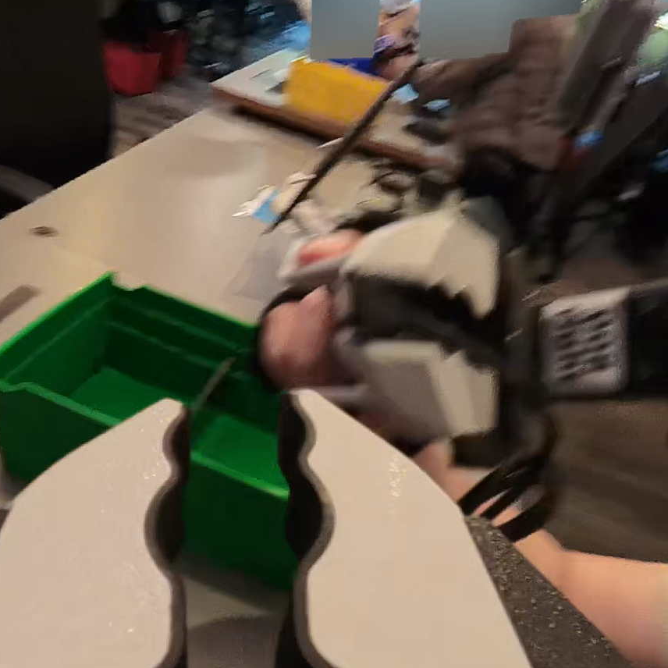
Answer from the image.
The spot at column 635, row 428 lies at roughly 105.2 in from the camera.
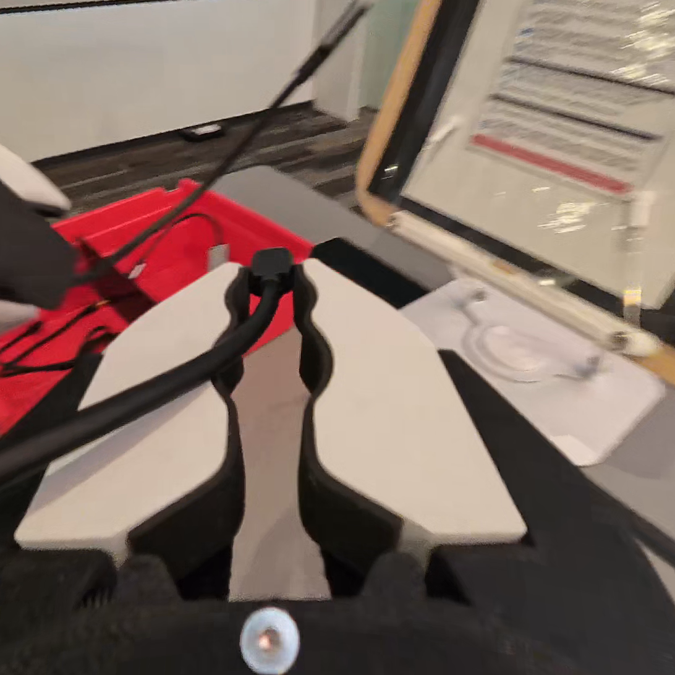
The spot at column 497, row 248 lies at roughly 15.4 in from the camera.
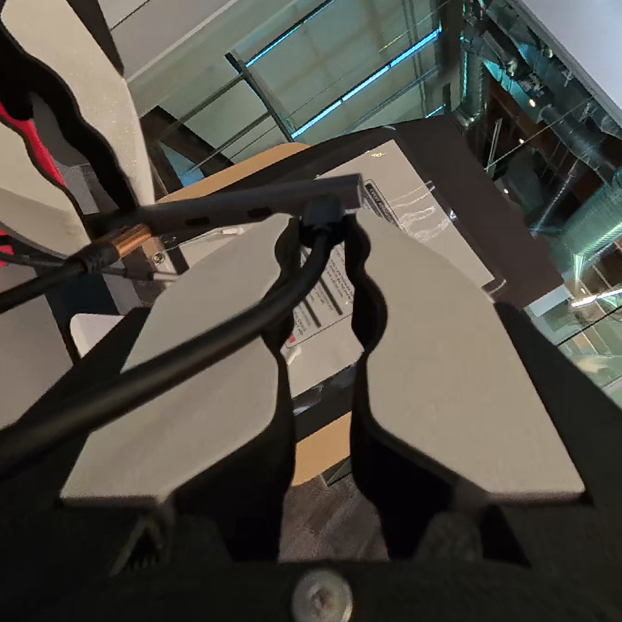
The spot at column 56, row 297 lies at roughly 23.5 in from the camera.
